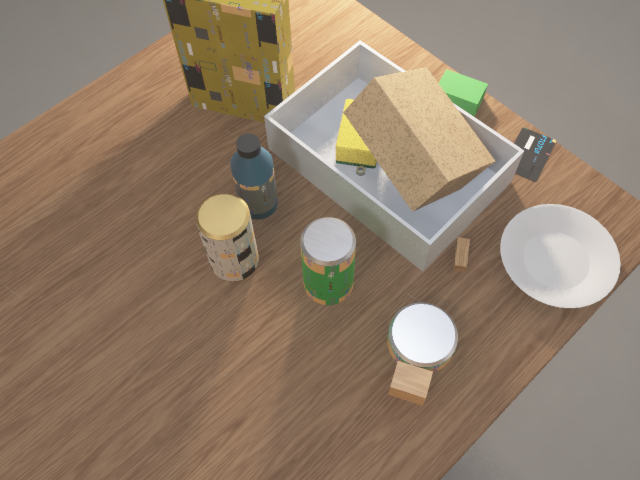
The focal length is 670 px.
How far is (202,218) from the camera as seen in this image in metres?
0.812

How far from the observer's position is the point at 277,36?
87.2cm

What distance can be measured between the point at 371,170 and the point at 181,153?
28.6 cm

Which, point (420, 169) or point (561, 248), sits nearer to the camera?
point (420, 169)

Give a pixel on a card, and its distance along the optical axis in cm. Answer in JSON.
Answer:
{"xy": [533, 153], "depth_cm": 99.9}

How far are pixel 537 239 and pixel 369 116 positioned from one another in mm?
287

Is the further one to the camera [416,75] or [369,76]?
[369,76]

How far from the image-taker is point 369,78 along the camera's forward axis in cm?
105.4

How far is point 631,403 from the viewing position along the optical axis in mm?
1471

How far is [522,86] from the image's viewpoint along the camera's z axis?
6.283 feet

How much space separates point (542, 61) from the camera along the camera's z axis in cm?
196.0

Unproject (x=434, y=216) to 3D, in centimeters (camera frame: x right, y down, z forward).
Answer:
(16.1, -3.3, 94.6)

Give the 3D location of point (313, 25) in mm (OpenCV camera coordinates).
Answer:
(-11, -362, 1136)

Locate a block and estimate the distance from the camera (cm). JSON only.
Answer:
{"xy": [410, 383], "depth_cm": 80.1}

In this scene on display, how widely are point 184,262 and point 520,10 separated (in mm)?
1575

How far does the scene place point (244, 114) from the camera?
3.387ft

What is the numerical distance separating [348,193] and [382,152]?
7.4cm

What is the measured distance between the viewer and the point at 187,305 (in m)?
0.889

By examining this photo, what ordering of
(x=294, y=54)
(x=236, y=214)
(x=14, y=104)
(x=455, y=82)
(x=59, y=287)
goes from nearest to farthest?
(x=236, y=214), (x=59, y=287), (x=455, y=82), (x=294, y=54), (x=14, y=104)
